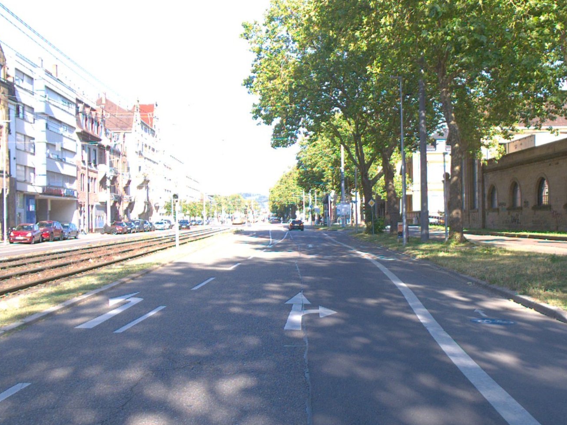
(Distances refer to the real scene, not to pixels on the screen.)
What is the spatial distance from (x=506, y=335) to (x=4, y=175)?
162 feet

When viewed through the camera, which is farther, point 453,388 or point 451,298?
point 451,298

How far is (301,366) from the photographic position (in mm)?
7610

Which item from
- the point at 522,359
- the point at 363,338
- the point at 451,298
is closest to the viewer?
the point at 522,359

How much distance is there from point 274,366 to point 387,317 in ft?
15.1

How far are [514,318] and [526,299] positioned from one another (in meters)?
1.97

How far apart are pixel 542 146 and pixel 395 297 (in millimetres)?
33934

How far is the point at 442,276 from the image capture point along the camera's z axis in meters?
20.5

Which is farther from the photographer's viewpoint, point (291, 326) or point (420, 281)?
point (420, 281)

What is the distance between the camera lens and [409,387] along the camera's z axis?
6.67 metres

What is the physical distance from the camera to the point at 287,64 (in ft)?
148

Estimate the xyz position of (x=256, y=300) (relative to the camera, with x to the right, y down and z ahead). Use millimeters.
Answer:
(-534, 1686, 14199)

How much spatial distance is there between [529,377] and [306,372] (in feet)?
7.65

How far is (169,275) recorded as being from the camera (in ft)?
67.2

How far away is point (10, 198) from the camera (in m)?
63.2

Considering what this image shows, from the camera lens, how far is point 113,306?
13.2 metres

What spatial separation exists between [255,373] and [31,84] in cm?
6807

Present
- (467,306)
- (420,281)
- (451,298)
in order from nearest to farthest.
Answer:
(467,306)
(451,298)
(420,281)

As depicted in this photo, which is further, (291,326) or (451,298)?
(451,298)

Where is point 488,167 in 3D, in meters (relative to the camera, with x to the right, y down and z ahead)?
(16.69, -3.47, 56.44)

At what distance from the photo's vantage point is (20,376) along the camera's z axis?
7.18 m

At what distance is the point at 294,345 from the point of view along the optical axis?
9007mm

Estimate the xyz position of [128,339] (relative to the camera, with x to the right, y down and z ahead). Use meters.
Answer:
(-2.07, 1.62, 9.48)
